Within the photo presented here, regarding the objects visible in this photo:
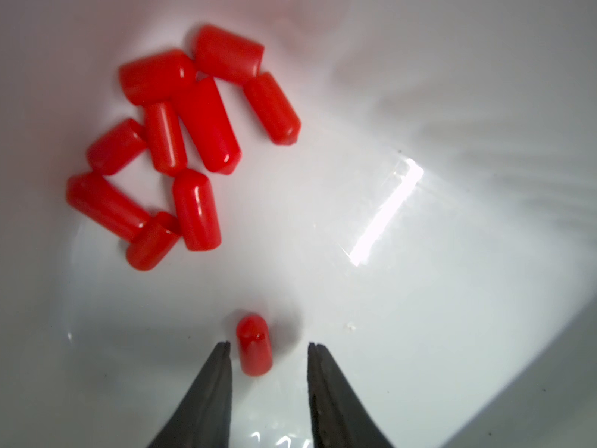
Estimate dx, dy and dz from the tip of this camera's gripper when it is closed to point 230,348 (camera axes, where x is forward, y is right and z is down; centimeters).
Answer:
(0.7, -1.9, 0.0)

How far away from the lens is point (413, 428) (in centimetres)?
13.4

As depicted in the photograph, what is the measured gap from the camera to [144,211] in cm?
7.7

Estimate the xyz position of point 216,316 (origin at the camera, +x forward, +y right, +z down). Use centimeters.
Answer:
(9.7, -3.3, 3.4)

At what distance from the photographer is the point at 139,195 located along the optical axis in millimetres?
77

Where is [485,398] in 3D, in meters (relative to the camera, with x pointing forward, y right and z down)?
(0.133, 0.089, 0.079)

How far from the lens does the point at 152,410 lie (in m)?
0.105

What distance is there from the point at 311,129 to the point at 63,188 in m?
0.081

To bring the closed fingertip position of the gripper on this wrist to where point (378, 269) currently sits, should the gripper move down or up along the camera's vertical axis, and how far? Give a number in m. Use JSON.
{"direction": "up", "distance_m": 0.033}

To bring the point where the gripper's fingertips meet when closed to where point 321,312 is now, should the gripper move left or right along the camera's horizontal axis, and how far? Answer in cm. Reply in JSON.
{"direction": "right", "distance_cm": 1.9}

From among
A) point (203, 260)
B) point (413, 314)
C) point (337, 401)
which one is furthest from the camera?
point (413, 314)

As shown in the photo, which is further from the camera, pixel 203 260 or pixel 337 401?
pixel 203 260

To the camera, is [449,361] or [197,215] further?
[449,361]

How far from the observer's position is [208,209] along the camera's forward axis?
7.7cm

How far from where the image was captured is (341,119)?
0.079m

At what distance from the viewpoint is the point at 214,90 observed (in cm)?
6.8

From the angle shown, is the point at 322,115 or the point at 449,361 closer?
the point at 322,115

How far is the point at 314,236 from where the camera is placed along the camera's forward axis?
9.1cm

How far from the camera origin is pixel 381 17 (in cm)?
7.3

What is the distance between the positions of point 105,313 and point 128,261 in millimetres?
28

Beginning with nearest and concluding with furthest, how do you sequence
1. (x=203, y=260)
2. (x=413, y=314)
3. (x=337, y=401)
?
(x=337, y=401) < (x=203, y=260) < (x=413, y=314)

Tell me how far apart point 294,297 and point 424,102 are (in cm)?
7.6

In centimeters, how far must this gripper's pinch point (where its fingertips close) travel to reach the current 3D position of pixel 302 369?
2.2

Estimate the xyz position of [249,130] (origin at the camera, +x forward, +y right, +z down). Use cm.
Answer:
(7.6, -1.6, -2.7)

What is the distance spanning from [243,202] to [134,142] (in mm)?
36

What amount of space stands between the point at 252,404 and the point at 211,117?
0.116 metres

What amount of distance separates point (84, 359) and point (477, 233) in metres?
0.160
